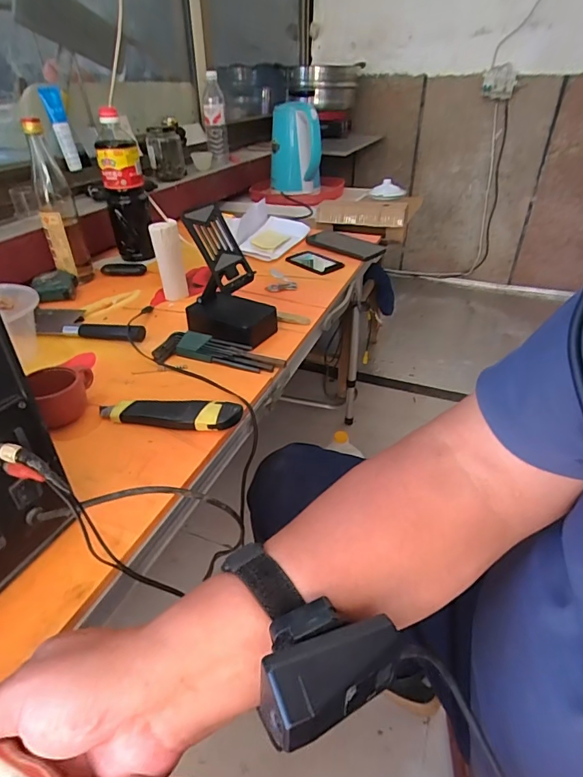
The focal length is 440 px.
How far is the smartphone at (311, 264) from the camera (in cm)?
86.8
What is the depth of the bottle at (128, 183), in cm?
85.5
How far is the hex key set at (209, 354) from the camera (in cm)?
60.0
